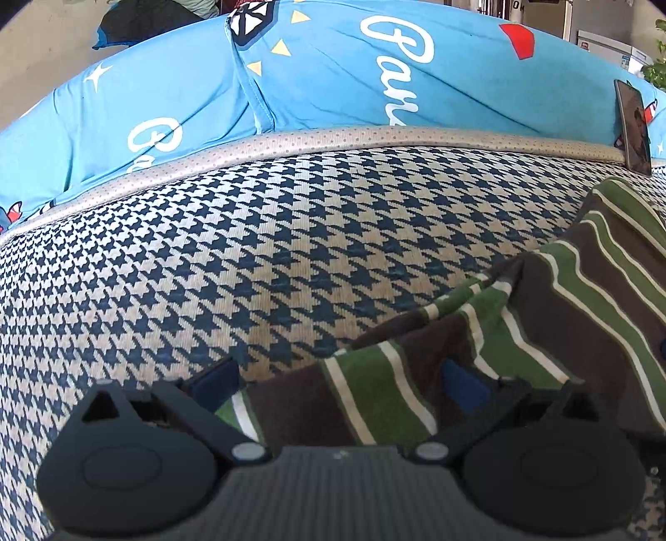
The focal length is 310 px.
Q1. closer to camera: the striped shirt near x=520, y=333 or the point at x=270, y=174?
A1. striped shirt near x=520, y=333

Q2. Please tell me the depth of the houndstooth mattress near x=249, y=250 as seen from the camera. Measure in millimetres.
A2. 213

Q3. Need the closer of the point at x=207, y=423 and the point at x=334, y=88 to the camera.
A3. point at x=207, y=423

